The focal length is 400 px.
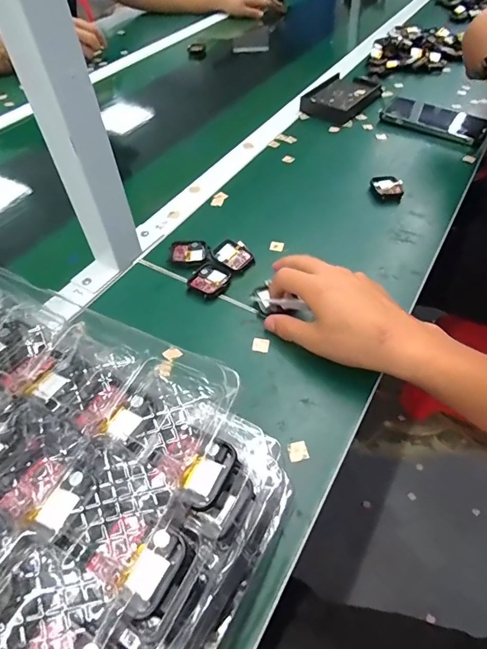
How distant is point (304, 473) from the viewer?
1.041 ft

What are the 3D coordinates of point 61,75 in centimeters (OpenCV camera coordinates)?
(-14.3, -19.6, 31.8)

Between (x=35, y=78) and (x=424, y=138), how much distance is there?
1.834 ft

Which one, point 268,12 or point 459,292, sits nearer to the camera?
point 459,292

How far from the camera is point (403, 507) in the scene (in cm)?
96.3

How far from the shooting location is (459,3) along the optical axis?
3.361 ft

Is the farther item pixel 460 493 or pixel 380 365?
pixel 460 493

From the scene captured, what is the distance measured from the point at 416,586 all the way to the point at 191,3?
1538mm

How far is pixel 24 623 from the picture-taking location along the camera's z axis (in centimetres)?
16.5

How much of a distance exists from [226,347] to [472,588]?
88.0 centimetres

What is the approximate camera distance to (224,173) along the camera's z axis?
587 mm

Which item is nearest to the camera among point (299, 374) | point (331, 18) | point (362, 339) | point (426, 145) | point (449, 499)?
point (362, 339)

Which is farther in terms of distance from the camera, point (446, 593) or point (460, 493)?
point (460, 493)

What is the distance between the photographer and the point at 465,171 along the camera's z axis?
59.1cm

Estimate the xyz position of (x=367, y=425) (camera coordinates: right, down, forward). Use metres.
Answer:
(0.332, 0.273, 1.089)

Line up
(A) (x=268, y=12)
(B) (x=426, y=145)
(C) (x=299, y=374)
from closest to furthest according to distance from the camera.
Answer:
1. (C) (x=299, y=374)
2. (B) (x=426, y=145)
3. (A) (x=268, y=12)

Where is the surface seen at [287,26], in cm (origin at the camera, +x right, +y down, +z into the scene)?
(19.8, -132.3, 179.9)

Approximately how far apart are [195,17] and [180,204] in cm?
92.5

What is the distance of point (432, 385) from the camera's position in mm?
324

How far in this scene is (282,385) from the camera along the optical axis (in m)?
0.367

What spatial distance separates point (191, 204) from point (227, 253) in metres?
0.120

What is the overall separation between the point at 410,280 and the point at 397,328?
0.144m

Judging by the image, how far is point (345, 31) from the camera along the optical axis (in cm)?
187.7
